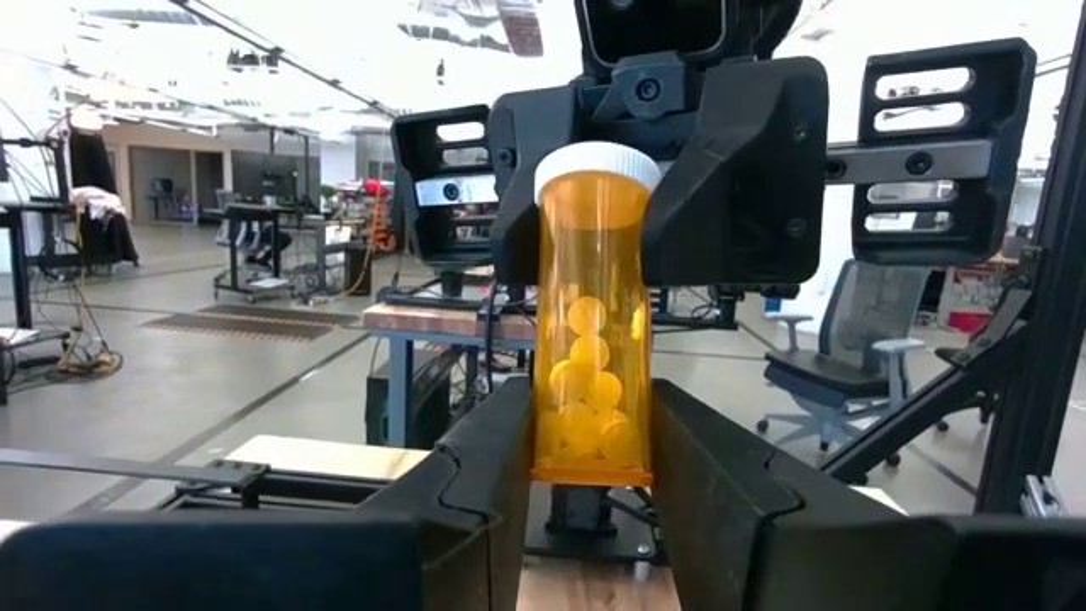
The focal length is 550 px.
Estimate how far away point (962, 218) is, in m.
0.17
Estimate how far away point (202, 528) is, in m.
0.03
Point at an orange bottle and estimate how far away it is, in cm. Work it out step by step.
Pixel: (598, 177)
Endpoints: (595, 484), (598, 143)
Span in the image = √((598 - 595)² + (484 - 143)²) = 341 px
True span ≈ 6.6 cm
Depth = focal length × true span / span in the image = 550 × 6.6 / 341 = 10.6 cm
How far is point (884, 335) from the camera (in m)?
2.70
